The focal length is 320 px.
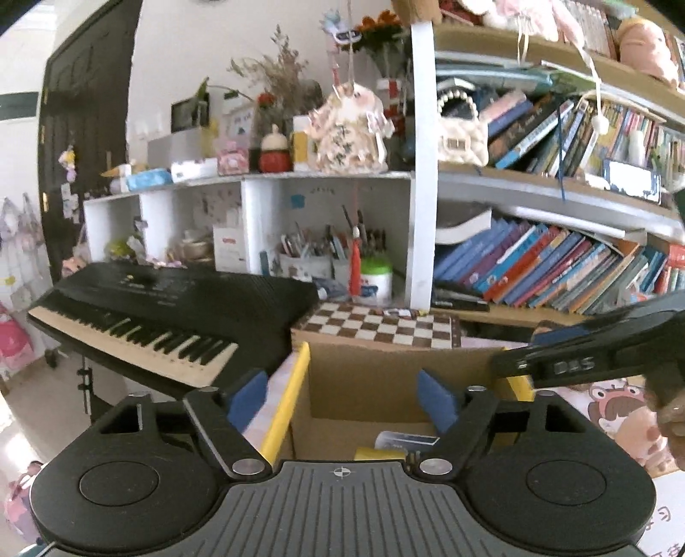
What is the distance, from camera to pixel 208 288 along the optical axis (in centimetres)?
68.2

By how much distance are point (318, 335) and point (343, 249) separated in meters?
0.34

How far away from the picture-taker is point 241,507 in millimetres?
47

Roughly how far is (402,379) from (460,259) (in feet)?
1.24

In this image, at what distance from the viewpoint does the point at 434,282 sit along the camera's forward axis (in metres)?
0.64

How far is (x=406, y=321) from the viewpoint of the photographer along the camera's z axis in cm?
55.8

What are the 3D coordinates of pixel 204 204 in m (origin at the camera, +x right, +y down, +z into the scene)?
(-0.484, -0.317, 1.002)

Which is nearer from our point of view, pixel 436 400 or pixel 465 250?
pixel 436 400

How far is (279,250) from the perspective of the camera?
32.86 inches

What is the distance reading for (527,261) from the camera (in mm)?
599

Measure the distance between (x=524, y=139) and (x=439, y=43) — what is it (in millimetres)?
263

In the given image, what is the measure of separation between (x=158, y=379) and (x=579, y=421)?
54.9 centimetres

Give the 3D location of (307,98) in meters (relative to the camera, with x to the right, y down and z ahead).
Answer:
(-0.086, -0.467, 0.653)

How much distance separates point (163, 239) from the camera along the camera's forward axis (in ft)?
2.96

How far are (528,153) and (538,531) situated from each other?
2.367 ft

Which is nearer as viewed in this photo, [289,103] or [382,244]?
[289,103]

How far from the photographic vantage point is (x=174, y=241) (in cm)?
93.7

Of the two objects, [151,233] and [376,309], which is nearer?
[376,309]

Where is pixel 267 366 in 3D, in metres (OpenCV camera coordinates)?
(-0.122, 0.113, 0.496)

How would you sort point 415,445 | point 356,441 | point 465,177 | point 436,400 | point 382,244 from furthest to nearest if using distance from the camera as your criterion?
1. point 382,244
2. point 465,177
3. point 356,441
4. point 415,445
5. point 436,400

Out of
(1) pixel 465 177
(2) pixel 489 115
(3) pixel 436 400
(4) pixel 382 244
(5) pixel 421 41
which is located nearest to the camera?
(3) pixel 436 400

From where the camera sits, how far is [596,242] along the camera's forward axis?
53.6cm

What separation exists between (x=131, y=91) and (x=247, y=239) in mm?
1015
